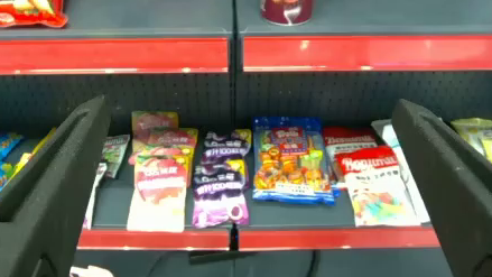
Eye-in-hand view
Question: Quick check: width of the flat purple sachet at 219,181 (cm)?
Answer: Something like 11.1 centimeters.

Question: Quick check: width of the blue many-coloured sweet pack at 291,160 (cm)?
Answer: Something like 14.8 centimeters.

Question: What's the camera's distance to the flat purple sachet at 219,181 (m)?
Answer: Approximately 0.757 meters.

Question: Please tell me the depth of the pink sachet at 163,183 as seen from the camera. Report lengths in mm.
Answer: Roughly 734 millimeters from the viewpoint.

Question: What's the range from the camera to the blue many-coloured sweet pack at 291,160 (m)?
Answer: That's 0.773 meters.

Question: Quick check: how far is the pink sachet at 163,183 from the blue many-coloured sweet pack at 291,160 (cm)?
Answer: About 27.2 centimeters, straight-line.

